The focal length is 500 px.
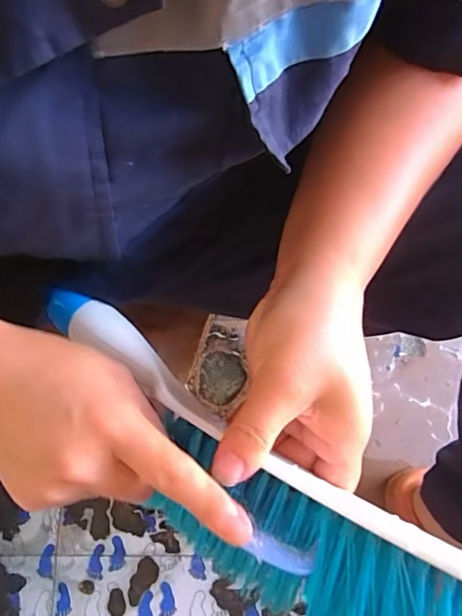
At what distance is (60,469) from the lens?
0.659 feet

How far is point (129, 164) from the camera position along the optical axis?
0.215 m

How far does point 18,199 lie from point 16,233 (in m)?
0.019

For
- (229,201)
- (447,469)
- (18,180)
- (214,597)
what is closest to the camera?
(18,180)

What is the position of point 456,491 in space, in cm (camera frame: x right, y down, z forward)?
(21.6, 17.8, 47.9)

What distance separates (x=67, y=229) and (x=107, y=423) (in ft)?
0.293

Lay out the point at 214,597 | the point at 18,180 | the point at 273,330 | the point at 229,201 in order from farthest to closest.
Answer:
the point at 214,597, the point at 229,201, the point at 273,330, the point at 18,180

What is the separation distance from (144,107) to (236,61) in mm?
39

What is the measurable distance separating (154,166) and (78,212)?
0.127ft

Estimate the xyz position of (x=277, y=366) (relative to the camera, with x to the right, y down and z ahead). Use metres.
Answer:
(0.020, 0.026, 0.219)

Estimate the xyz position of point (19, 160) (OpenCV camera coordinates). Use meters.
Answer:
(-0.084, -0.057, 0.201)

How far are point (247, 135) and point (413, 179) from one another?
0.098 m

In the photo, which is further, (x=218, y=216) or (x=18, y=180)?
(x=218, y=216)

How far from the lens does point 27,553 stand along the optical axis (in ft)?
1.810

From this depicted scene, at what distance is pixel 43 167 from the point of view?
203mm

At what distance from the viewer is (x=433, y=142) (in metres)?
0.275

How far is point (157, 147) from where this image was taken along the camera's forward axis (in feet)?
0.705

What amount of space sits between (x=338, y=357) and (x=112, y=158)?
129mm

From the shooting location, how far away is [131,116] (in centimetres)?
20.7

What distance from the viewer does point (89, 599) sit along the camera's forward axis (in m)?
0.536

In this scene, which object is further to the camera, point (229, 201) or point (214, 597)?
point (214, 597)

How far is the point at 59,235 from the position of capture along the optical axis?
23.0cm

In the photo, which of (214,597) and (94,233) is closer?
(94,233)
